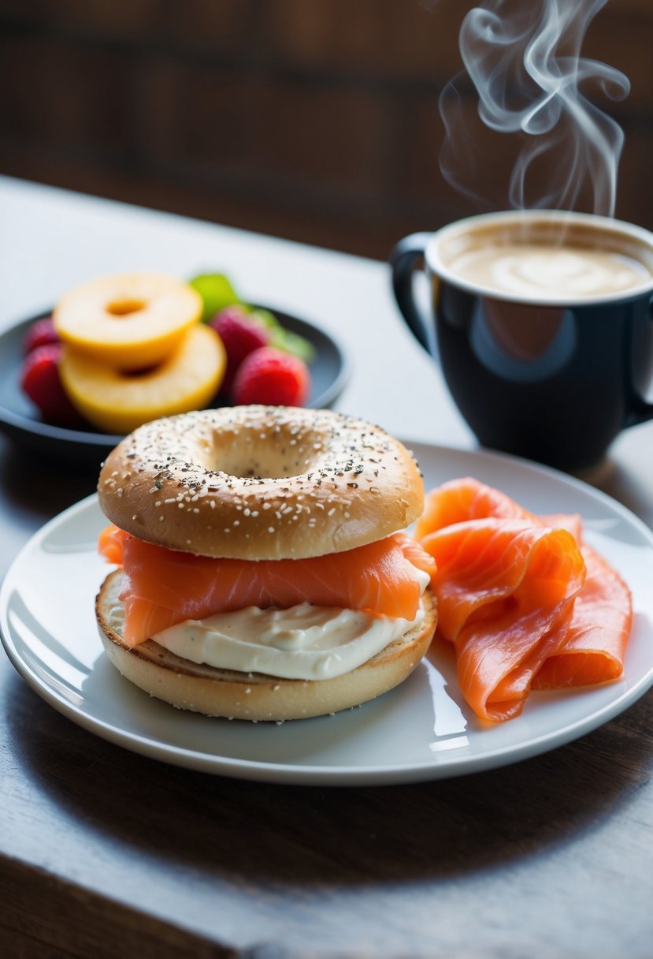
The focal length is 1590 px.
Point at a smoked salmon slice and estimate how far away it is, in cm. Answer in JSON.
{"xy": [260, 581], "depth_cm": 53.8}
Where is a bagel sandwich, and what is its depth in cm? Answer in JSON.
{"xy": [262, 562], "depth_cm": 54.0}
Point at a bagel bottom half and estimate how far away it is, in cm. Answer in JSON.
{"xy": [254, 688], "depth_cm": 51.9}
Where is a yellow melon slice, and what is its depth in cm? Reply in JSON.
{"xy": [147, 386], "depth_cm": 70.1}
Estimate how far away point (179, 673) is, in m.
0.523
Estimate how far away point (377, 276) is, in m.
0.901
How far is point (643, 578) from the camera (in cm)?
58.6
